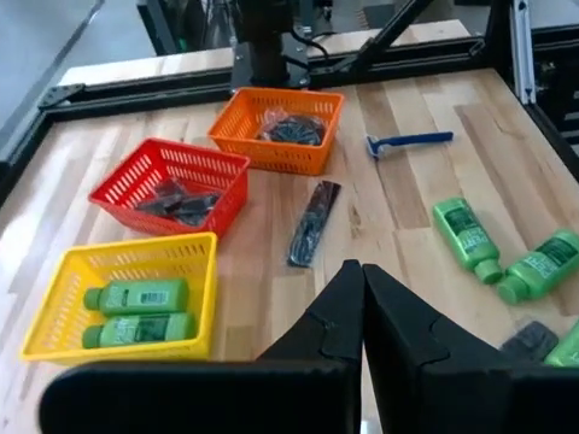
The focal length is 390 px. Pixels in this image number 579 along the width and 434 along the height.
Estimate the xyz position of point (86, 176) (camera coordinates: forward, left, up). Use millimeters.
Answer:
(680, 336, 67)

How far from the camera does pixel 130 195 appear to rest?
22.89 inches

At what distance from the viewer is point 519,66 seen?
0.65m

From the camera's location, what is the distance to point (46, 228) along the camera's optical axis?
1.966 ft

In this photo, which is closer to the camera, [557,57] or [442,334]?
[442,334]

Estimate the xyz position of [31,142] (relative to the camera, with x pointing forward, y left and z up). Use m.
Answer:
(0.756, 0.469, 0.136)

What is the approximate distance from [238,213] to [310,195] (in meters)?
0.11

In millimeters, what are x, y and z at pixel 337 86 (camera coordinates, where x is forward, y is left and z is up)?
(785, -97, 264)

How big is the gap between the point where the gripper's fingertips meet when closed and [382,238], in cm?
39.7

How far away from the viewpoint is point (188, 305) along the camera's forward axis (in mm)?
451

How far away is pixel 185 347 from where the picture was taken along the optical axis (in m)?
0.36

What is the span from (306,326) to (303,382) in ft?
0.12

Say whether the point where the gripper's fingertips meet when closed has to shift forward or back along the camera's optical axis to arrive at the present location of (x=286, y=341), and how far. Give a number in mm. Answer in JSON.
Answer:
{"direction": "back", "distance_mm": 43}

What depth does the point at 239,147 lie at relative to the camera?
23.24 inches

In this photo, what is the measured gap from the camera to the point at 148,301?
0.43 metres

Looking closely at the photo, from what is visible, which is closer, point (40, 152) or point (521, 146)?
point (521, 146)

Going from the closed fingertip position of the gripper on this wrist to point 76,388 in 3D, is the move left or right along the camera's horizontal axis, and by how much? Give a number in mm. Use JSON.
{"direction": "left", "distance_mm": 39}

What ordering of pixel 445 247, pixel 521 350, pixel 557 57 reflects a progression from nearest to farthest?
pixel 521 350, pixel 445 247, pixel 557 57

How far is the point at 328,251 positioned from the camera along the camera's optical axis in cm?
48.9

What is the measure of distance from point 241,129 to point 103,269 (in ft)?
1.05

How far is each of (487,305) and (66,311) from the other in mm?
452

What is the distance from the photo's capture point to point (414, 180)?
0.56m

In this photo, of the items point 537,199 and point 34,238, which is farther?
point 34,238

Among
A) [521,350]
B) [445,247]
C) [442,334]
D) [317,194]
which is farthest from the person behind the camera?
[317,194]

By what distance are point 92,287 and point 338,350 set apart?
0.48 meters

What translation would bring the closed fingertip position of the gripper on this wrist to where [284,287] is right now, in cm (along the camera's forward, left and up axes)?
(35.4, 2.6, -6.3)

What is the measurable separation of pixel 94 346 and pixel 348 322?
0.40 m
